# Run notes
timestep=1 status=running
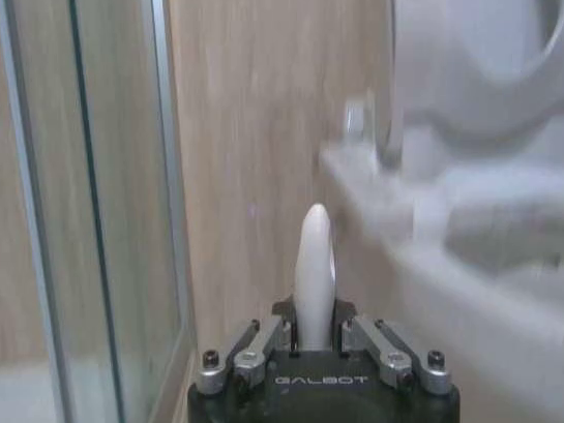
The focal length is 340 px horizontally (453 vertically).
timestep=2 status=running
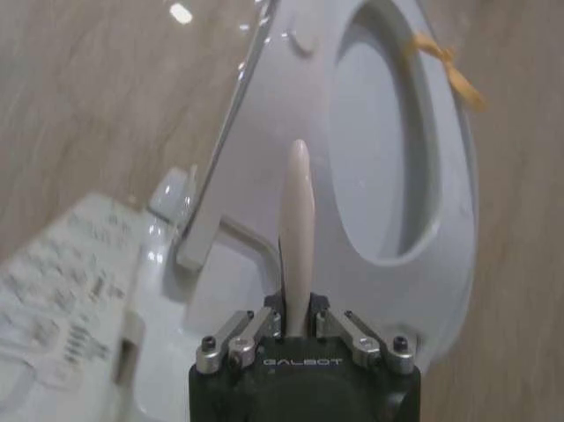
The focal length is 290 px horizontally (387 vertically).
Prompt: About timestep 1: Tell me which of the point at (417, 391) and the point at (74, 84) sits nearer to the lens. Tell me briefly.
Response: It's the point at (417, 391).

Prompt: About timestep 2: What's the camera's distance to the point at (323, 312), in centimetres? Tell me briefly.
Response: Roughly 15.6 centimetres.

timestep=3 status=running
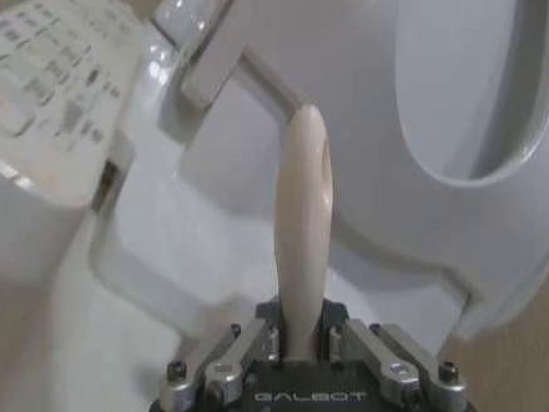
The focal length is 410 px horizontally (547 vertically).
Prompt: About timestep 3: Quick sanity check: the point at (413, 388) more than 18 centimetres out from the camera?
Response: No

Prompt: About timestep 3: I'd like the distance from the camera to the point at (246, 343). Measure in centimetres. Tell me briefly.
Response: 13.7 centimetres, roughly.

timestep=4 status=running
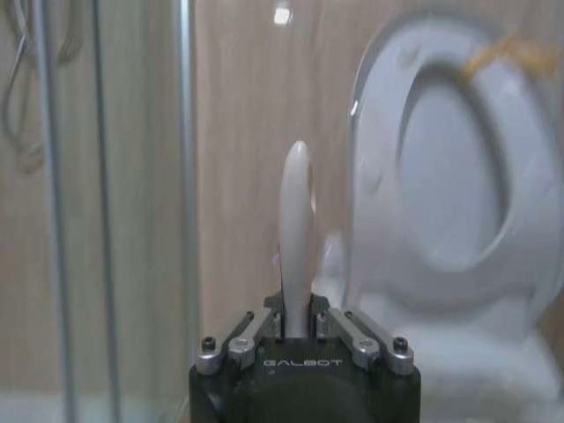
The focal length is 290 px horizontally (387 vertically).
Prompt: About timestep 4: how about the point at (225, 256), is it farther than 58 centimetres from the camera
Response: Yes

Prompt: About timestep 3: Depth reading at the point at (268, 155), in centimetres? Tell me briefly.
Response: The depth is 33.5 centimetres.

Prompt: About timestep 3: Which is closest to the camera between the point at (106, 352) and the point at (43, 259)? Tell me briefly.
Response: The nearer one is the point at (43, 259).

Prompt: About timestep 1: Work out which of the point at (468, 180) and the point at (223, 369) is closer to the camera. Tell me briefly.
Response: The point at (223, 369), it seems.

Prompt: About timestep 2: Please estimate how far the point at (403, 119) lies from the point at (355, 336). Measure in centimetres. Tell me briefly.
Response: Somewhere around 42.7 centimetres.

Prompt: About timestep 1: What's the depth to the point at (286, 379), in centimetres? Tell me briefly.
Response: It's about 12.2 centimetres away.

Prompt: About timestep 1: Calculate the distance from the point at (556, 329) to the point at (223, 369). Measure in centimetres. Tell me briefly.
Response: Estimated: 29.3 centimetres.

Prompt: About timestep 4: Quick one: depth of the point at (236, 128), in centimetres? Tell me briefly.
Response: 81.3 centimetres.

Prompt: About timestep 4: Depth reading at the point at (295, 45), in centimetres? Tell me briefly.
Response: Depth: 80.3 centimetres.

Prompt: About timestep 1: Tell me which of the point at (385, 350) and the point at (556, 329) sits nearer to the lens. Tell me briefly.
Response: Should be the point at (385, 350).

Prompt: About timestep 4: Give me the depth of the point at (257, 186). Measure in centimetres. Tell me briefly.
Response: I'd estimate 81.2 centimetres.

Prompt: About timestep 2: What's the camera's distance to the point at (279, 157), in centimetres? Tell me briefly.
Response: About 29.1 centimetres from the camera.

